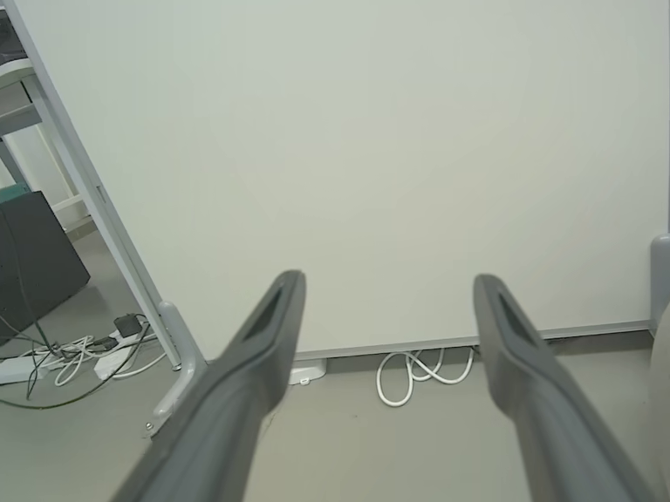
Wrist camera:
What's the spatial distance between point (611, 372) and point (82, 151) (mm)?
1042 mm.

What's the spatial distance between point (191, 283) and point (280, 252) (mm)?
226 mm.

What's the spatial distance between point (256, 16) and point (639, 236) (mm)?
670 mm.

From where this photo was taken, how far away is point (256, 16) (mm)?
645 mm.

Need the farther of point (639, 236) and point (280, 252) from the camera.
Point (280, 252).

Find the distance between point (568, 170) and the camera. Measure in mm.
604 mm.

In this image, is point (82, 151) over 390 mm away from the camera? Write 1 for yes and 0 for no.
1

